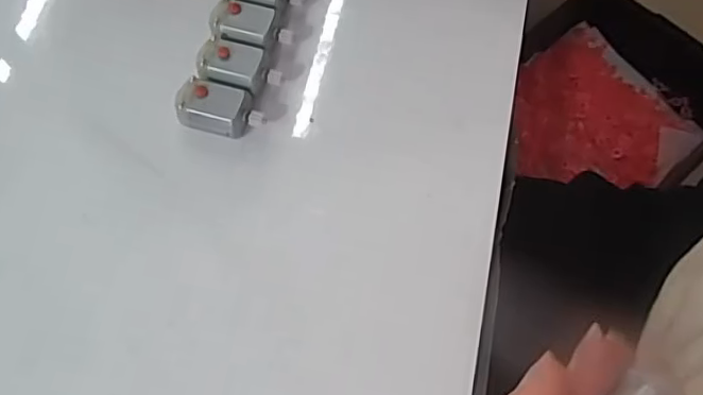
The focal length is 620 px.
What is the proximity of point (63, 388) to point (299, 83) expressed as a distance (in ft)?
0.46

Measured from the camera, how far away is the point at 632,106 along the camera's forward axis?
1.14 m

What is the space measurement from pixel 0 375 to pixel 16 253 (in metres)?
0.04

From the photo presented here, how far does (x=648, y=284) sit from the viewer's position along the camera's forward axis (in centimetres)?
55.7

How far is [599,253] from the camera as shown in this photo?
0.57 meters

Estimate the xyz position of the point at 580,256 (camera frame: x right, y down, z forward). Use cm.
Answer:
(20.7, 5.2, 57.3)

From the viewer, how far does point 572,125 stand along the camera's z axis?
1.13 meters

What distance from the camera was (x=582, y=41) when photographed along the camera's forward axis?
1172 millimetres

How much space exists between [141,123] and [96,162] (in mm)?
23

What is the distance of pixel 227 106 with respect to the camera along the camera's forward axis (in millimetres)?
232

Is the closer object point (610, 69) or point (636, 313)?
point (636, 313)

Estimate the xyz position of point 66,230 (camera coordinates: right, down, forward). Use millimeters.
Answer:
(-107, 12, 231)

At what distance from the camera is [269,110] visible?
246 mm

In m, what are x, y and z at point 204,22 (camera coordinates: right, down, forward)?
(-0.061, -0.073, 0.252)

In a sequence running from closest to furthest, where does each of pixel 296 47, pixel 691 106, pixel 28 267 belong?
1. pixel 28 267
2. pixel 296 47
3. pixel 691 106

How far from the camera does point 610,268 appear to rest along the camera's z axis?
0.57m

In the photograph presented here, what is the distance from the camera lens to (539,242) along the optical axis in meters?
0.58

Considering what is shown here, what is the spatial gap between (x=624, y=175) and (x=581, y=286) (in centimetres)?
58.7

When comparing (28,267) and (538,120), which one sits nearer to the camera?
(28,267)

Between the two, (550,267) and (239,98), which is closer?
(239,98)

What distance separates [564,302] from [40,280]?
47.6 cm

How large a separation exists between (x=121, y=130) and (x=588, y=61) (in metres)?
1.09

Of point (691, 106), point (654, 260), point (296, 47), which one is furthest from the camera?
point (691, 106)
